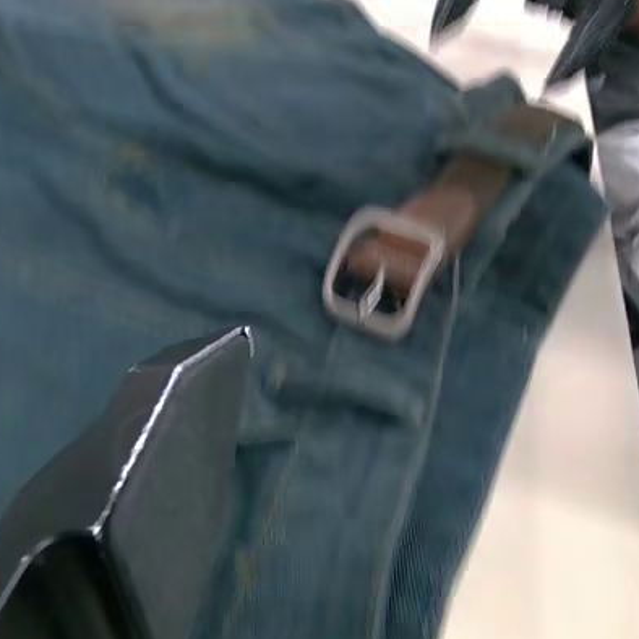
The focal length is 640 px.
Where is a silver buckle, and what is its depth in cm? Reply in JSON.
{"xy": [390, 326], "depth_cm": 24.8}
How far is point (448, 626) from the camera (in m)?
0.176
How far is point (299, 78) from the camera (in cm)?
37.6
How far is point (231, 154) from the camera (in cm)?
29.1
